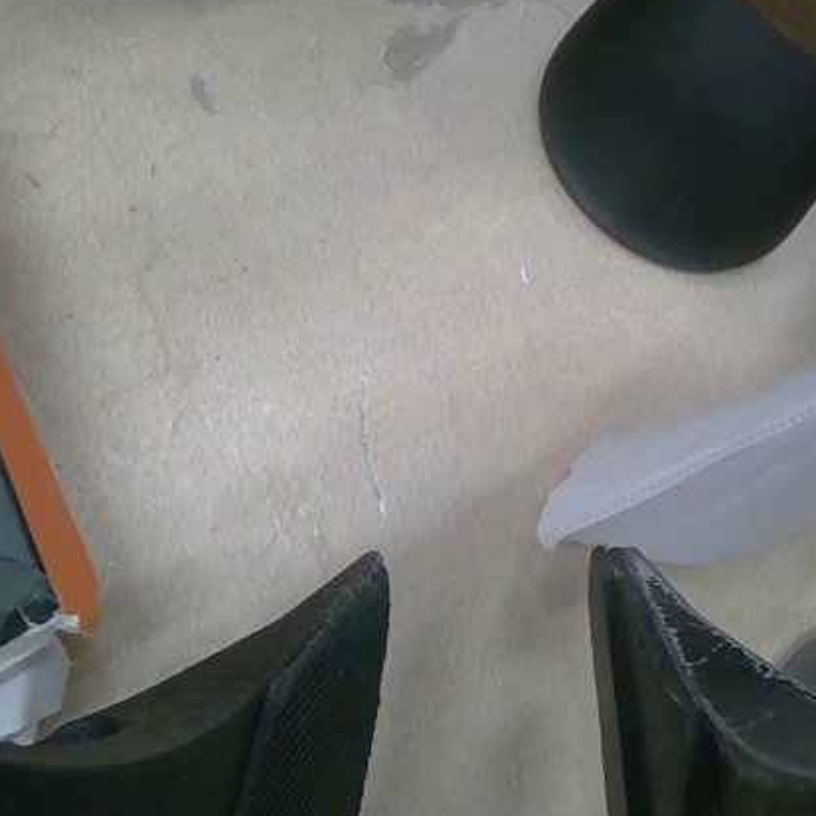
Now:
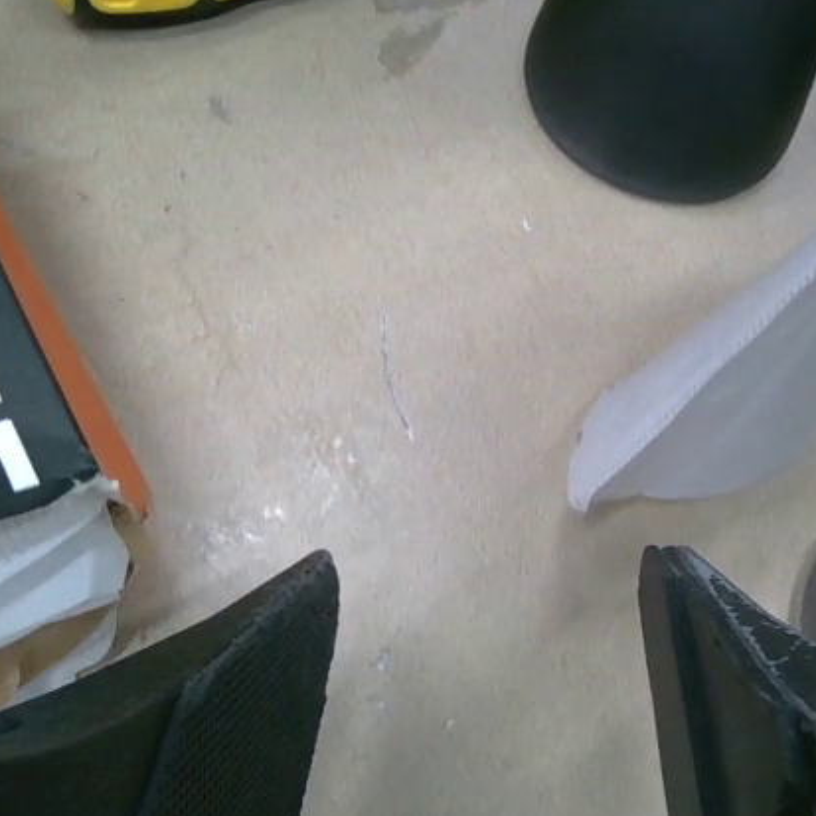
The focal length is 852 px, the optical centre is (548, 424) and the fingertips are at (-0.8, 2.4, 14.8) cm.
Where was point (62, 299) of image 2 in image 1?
out of view
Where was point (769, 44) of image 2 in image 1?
[809, 136]
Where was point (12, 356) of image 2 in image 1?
out of view
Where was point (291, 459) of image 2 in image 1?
[250, 526]
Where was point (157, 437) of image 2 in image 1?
[99, 489]
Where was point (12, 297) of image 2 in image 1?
out of view
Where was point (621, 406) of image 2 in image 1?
[598, 480]
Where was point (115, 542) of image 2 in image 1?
[59, 657]
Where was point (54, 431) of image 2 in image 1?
[3, 548]
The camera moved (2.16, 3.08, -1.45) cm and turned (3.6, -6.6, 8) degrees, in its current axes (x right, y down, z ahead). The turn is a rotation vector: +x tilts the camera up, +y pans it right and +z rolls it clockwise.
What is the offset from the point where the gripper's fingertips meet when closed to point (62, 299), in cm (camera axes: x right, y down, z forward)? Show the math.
In image 1: out of view, so can't triangulate
Depth by eye ~ 19.7 cm
Right of the camera ~ -11.4 cm
Down from the camera ~ -2.9 cm
Offset = (right, down, depth) - fingertips = (-11.4, -2.9, 19.7) - (-0.8, 2.4, 14.8) = (-10.6, -5.3, 4.9) cm
Is that point where the fingertips would close? no
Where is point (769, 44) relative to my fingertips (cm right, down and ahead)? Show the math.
In image 1: (809, 136)
Lens distortion: small
Without the rotation = (809, 136) rotated by (-3.6, 6.6, -8) degrees = (873, 143)
Disparity in x = 873 - 769 = 104 px
Pixels from centre = 873 - 548 = 325 px
Depth = (focal length * move right - pixels from centre * move ahead) / disparity = (852 * 2.16 - 325 * (-1.45)) / 104 = (1840.32 - (-471.25)) / 104 = 2311.57 / 104 = 22.2 cm
Right of the camera = (x - centre x) * depth / focal length = (769 - 548) * 22.2 / 852 = 5.8 cm
Down from the camera = (y - centre y) * depth / focal length = (44 - 424) * 22.2 / 852 = -9.9 cm
Offset = (right, down, depth) - fingertips = (5.8, -9.9, 22.2) - (-0.8, 2.4, 14.8) = (6.6, -12.3, 7.4) cm
Is that point where the fingertips would close? no
